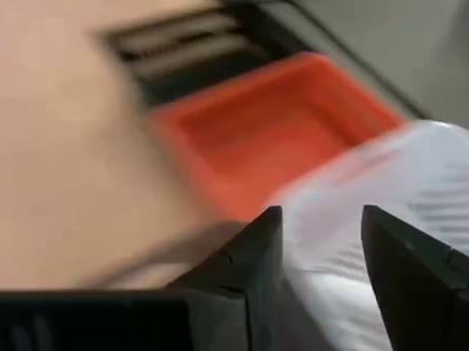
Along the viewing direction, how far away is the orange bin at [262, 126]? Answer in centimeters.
I'd estimate 29.8 centimeters.
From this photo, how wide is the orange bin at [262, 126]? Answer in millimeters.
I'd put it at 93 millimeters.
